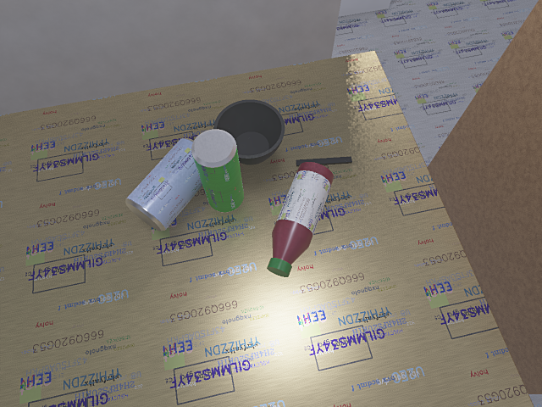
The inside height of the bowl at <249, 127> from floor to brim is 4.8 cm.
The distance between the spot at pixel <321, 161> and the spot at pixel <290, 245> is 16.3 cm.
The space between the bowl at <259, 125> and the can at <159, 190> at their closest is 1.6 cm.
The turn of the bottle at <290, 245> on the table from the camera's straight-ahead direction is 22 degrees.
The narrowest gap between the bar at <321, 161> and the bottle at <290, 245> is 2.0 cm.
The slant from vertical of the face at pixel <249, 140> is 90 degrees.
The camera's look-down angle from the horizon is 65 degrees.
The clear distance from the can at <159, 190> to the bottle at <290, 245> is 11.0 cm.
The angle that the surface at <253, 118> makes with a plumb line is 24 degrees.
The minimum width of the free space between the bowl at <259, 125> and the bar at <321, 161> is 3.6 cm.
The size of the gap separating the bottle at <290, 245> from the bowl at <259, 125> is 3.9 cm.
